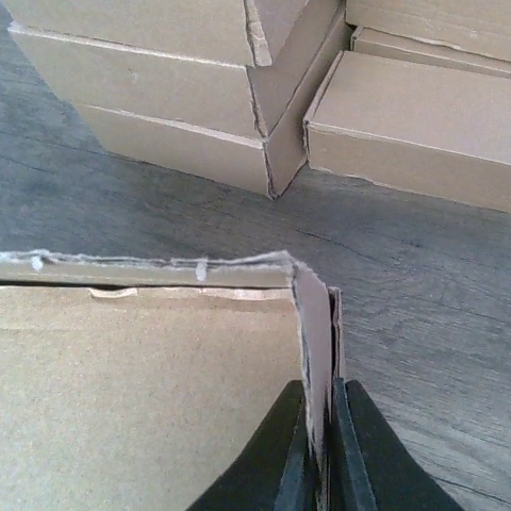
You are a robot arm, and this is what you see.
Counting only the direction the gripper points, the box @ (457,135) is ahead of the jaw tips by 24.8 cm.
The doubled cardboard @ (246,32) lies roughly 21.1 cm from the fingertips.
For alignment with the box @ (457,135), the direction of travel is right.
